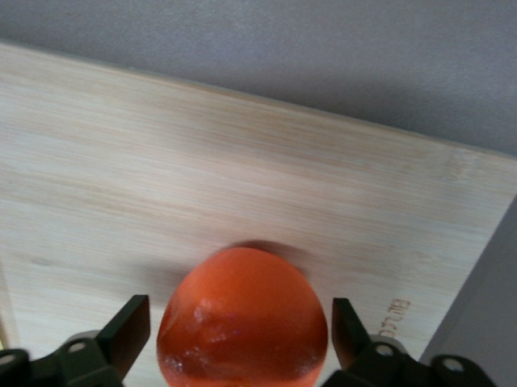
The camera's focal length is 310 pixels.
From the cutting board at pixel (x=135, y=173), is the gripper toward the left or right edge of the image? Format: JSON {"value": "right"}
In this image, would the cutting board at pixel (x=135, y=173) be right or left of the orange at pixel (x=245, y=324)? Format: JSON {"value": "left"}
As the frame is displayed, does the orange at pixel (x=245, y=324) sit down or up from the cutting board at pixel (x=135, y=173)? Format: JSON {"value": "down"}
